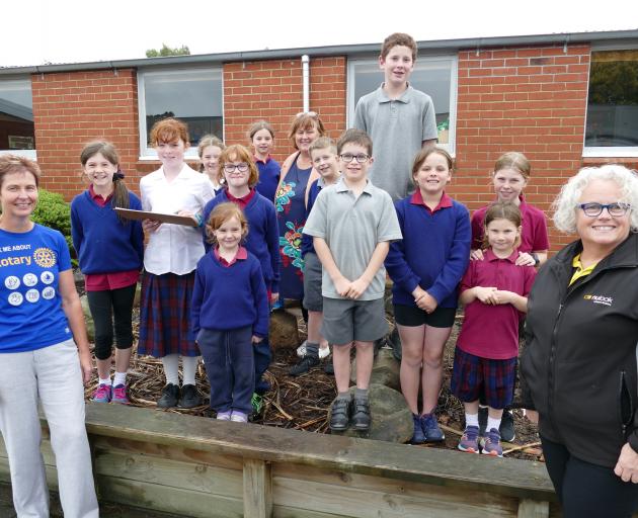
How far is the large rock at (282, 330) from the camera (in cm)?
459.0
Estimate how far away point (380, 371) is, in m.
3.81
